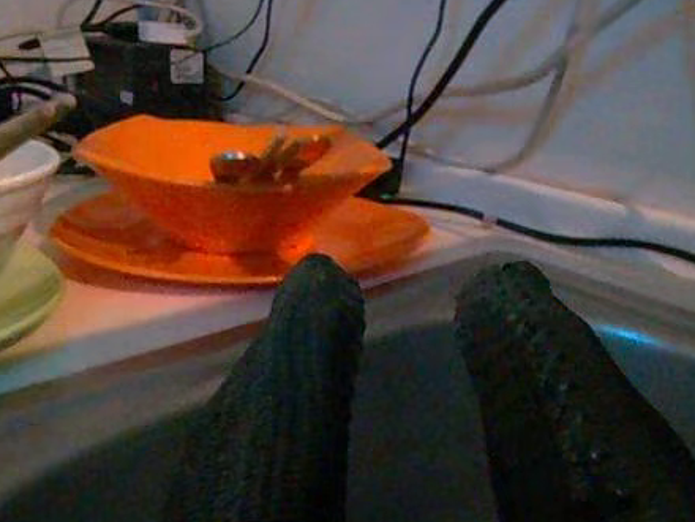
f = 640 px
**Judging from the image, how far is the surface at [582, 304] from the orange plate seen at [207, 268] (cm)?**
20.3 centimeters

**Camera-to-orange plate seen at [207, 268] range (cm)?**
34.7 centimeters

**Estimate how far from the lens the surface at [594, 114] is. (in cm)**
40.8 centimeters

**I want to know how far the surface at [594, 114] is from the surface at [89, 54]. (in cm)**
51.1 centimeters

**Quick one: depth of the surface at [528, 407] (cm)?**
7.3 centimeters

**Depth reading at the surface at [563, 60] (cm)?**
41.0 centimeters

